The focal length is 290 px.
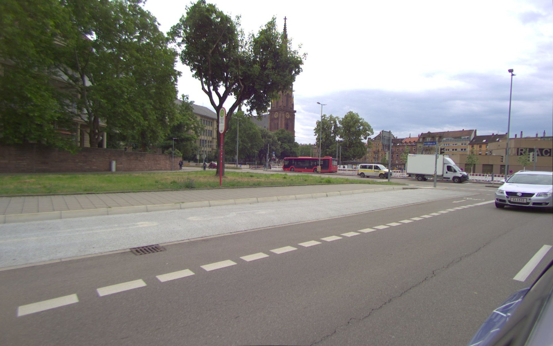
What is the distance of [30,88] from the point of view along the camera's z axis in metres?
19.4

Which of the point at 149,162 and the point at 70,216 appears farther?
the point at 149,162

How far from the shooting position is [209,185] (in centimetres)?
1302

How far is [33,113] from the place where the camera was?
63.6 feet

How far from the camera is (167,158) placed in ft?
134

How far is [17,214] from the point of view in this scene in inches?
259

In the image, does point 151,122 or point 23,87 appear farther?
point 151,122

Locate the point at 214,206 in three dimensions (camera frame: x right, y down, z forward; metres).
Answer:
(-1.93, 1.19, 9.50)

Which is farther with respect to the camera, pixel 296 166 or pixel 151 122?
pixel 296 166

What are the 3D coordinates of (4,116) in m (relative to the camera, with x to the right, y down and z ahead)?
(-21.12, -4.07, 22.51)

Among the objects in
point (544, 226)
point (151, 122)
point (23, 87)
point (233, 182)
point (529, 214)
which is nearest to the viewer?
point (544, 226)

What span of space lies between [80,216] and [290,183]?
10.7 m

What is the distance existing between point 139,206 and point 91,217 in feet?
4.00

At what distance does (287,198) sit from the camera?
1178 centimetres

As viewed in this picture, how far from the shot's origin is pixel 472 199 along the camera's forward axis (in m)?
13.5

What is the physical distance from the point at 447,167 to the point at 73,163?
131 feet

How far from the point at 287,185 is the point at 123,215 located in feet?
30.2

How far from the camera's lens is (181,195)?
10.5 metres

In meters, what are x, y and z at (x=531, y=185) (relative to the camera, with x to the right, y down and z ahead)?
(9.38, 0.57, 10.37)

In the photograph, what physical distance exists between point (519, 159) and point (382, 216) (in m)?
60.7

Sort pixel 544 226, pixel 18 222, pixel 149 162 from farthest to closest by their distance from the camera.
pixel 149 162
pixel 544 226
pixel 18 222

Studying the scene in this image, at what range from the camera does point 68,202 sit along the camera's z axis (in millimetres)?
8171

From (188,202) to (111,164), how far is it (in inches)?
1009
